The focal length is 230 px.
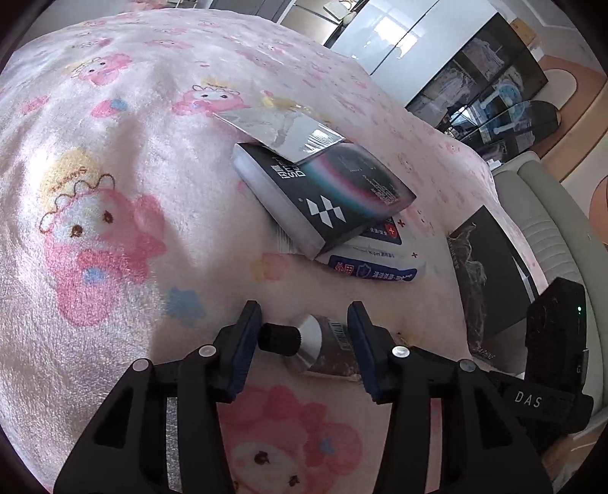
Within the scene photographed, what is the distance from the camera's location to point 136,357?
0.222 ft

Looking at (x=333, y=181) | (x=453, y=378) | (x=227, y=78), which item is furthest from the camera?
(x=227, y=78)

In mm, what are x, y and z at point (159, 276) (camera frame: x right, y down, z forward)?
(-66, 14, 93)

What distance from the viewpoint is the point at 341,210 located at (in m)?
0.158

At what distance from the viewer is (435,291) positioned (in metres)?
0.229

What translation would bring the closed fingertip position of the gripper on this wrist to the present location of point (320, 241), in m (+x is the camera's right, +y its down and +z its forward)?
(0.011, -0.038, 0.004)

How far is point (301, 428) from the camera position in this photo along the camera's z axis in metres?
0.087

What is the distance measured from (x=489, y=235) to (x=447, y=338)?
21.4 centimetres

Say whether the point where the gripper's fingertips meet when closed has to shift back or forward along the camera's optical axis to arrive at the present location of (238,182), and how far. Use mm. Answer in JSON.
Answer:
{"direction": "forward", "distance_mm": 24}

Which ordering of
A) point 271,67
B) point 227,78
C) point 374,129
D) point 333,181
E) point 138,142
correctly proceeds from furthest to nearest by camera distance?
point 374,129 → point 271,67 → point 227,78 → point 333,181 → point 138,142

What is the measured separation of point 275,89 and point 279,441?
36.4 cm

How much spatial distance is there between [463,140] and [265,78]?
2167 mm

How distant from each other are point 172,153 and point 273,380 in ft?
0.508

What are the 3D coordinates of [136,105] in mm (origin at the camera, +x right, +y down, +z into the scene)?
(-136, -117, 128)

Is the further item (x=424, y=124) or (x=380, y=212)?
(x=424, y=124)

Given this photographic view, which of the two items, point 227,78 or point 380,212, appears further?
point 227,78

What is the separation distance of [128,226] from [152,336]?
2.27 inches

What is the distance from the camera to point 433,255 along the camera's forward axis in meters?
0.272

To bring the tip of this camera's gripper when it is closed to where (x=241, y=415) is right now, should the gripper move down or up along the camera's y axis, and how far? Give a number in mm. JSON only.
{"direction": "down", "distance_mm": 38}

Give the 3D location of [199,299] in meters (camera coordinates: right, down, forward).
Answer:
(-0.048, 0.025, 0.100)

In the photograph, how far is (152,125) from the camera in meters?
0.135

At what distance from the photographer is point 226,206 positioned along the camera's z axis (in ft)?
0.460

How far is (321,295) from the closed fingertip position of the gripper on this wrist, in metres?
0.020

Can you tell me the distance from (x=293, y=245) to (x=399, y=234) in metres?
0.125

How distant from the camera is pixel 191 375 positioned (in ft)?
0.200

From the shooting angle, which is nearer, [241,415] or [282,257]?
[241,415]

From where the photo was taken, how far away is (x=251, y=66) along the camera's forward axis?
0.278 metres
